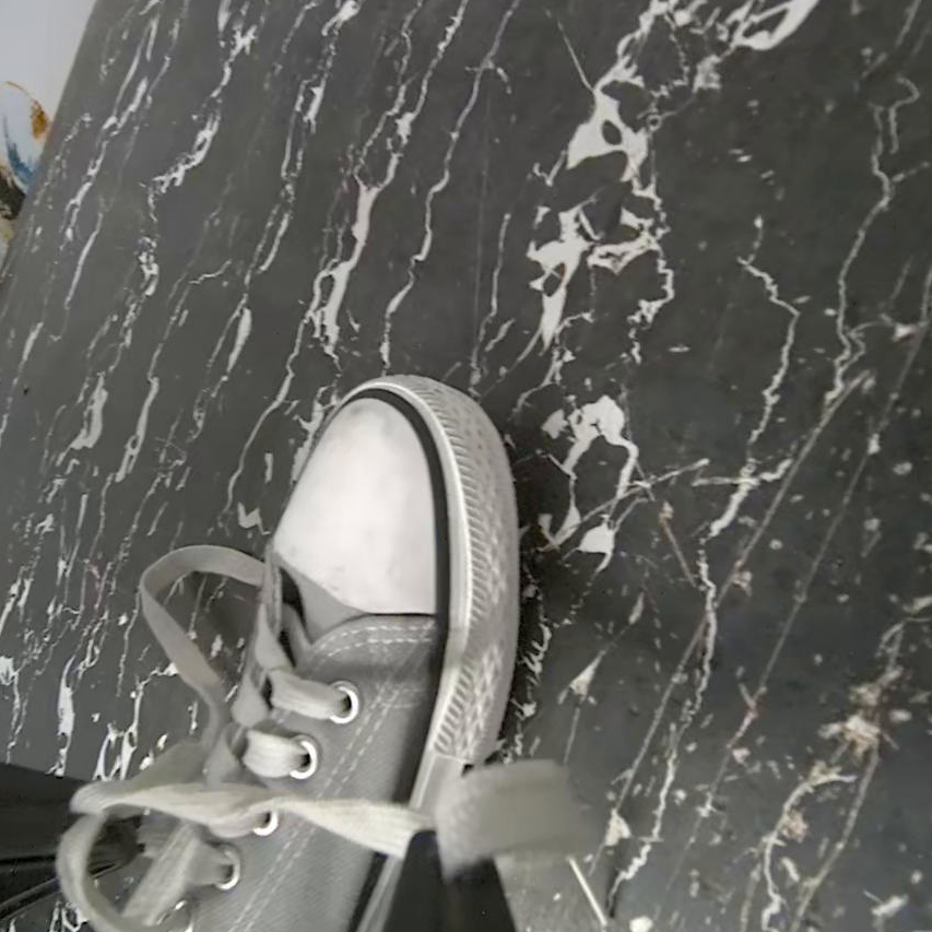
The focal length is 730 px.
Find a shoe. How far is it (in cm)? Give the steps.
Location: (325, 764)
Endpoints: (77, 795), (505, 703)
Apparent size = sqrt((505 - 77)^2 + (795 - 703)^2) = 438 px
Actual size ≈ 10.7 cm
Depth = focal length * actual size / apparent size = 730 * 10.7 / 438 = 17.8 cm
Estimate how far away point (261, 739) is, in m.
0.186
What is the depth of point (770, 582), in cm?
16.5
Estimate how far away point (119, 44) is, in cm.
49.5
